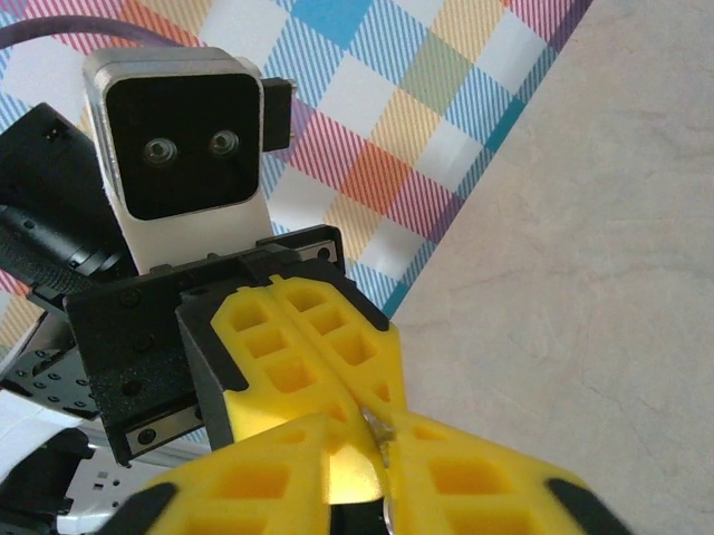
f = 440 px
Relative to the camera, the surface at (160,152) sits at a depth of 124 mm.
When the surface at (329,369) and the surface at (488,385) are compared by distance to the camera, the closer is the surface at (329,369).
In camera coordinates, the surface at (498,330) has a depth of 493 mm.
